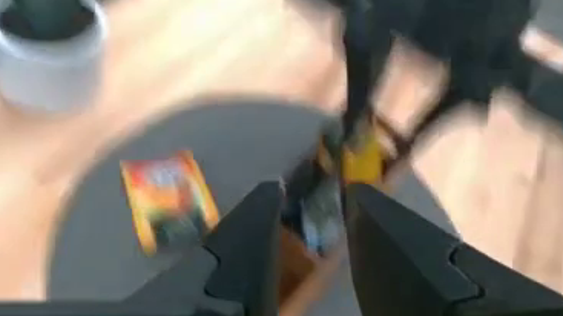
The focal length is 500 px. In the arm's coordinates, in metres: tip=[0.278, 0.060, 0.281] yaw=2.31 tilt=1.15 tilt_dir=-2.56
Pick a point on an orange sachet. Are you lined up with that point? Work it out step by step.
Orange sachet: at (169, 198)
Going straight down, the gripper lands: below the picture
Gap right in the picture ~ -0.011 m
Gap up in the picture ~ 0.181 m
Picture right, in the arm's axes = (cos(yaw), sin(yaw)) = (cos(2.31), sin(2.31)) = (-0.674, 0.739)
Picture up, in the arm's axes = (-sin(yaw), cos(yaw)) = (-0.739, -0.674)
Move = gap right * picture right + gap up * picture up = -0.011 * (-0.674, 0.739) + 0.181 * (-0.739, -0.674) = (-0.126, -0.130) m
Target = tip + move = (0.278, 0.060) + (-0.126, -0.130) = (0.152, -0.070) m
Distance to move = sqrt((-0.126)**2 + (-0.130)**2) = 0.181 m
Lined up (within 0.02 m)? 0.181 >= 0.02, so no
